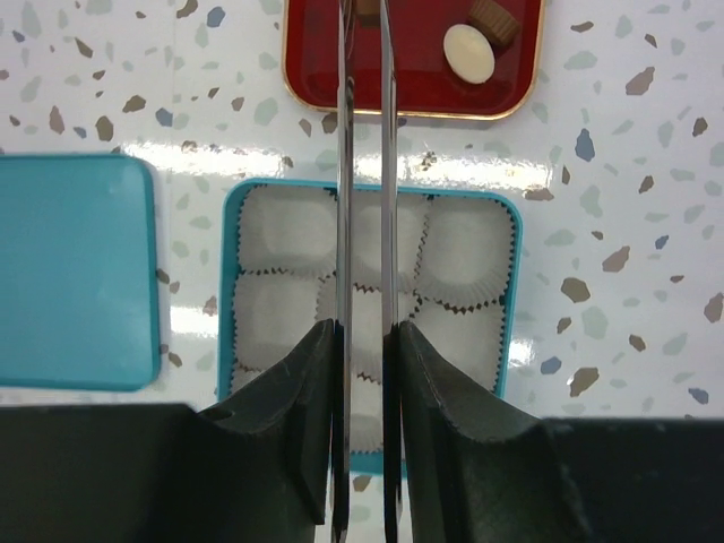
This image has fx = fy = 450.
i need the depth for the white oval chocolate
Estimated at 28.3 centimeters.
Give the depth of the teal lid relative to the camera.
35.4 centimeters.
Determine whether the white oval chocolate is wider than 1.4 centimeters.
yes
